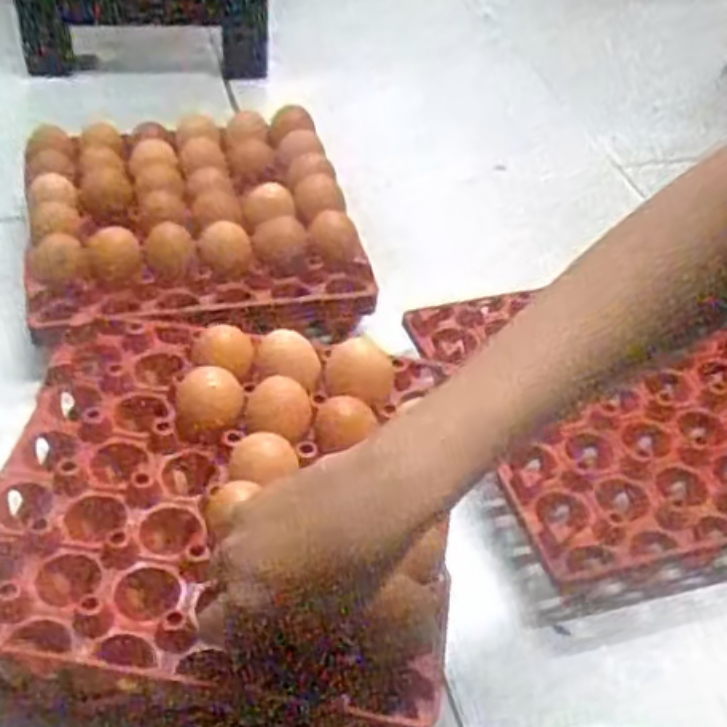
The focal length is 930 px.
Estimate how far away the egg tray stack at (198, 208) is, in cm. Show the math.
Edges: (22, 275), (370, 262)
Physical size ≈ 30.2 cm
Size in pixels = sqrt((370 - 22)^2 + (275 - 262)^2) = 348 px
Distance = focal length * physical size / size in pixels = 930 * 30.2 / 348 = 80.7 cm
